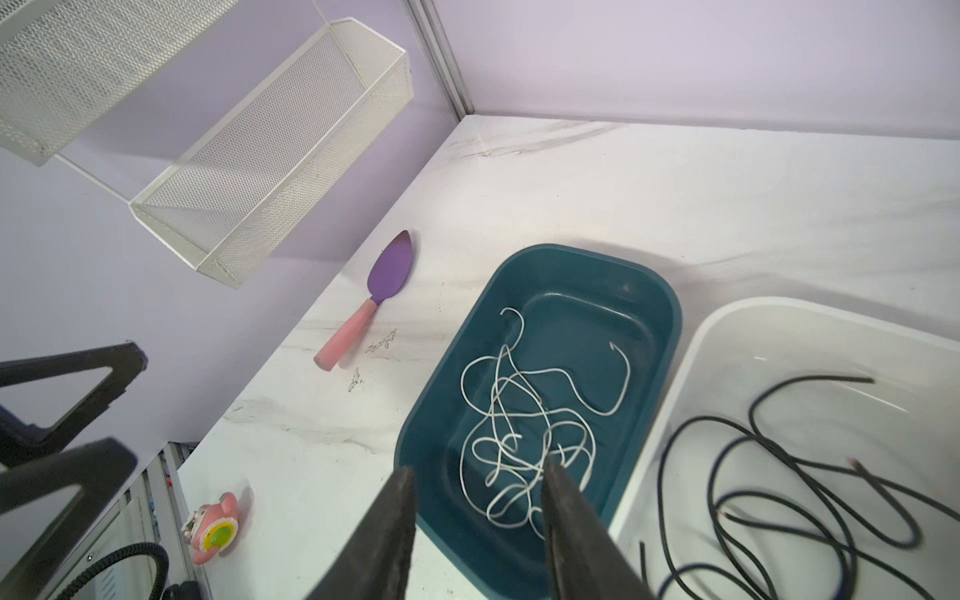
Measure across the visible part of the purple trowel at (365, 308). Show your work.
True span ≈ 20.0 cm
Edges: (326, 370), (411, 239)
Span in the image = √((411 − 326)² + (370 − 239)²) = 156 px
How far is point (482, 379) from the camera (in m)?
0.341
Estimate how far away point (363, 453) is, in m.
0.362
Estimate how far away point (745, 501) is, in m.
0.225
